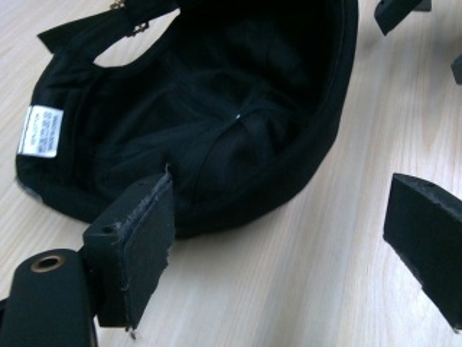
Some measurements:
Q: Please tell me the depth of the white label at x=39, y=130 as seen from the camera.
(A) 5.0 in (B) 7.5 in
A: B
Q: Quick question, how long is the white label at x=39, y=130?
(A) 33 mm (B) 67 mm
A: A
